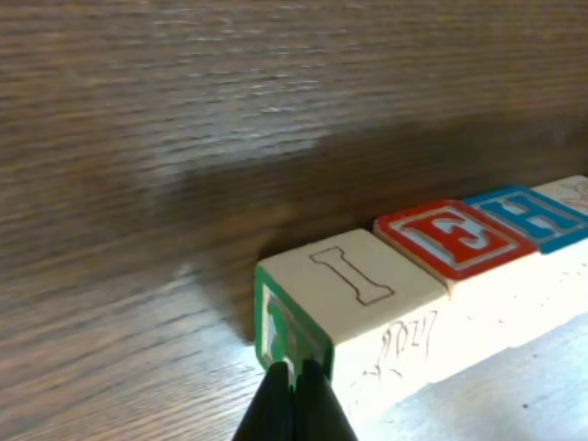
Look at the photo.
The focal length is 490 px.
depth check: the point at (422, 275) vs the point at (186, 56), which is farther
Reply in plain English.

In terms of distance to the camera, between the point at (422, 275) and the point at (186, 56) the larger belongs to the point at (422, 275).

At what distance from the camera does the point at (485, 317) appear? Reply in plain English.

The distance from the camera to the point at (485, 317) comes out to 11.1 cm.

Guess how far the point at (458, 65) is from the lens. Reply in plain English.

From where the picture was taken, the point at (458, 65) is about 11.4 cm away.

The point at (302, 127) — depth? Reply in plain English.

The estimated depth of the point at (302, 127) from the camera is 10.0 cm.

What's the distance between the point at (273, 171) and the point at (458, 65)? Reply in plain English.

A straight line from the point at (273, 171) to the point at (458, 65) would be 5.3 cm long.

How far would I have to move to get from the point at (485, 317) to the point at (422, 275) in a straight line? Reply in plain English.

A straight line from the point at (485, 317) to the point at (422, 275) would be 2.0 cm long.

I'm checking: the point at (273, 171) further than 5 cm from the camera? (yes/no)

yes

